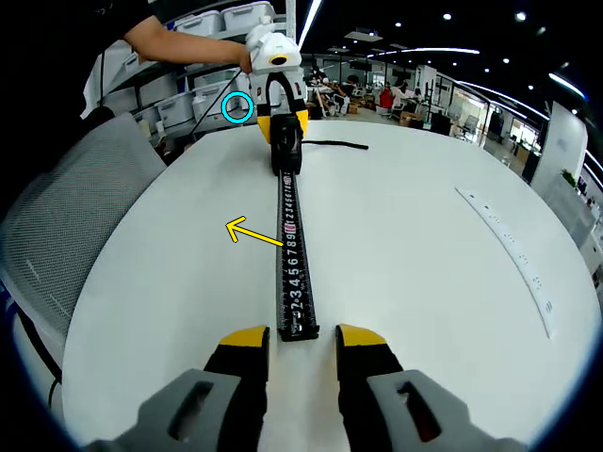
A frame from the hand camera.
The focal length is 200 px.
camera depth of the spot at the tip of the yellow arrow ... 21cm
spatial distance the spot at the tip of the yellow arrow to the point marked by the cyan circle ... 140cm
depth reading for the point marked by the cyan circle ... 119cm
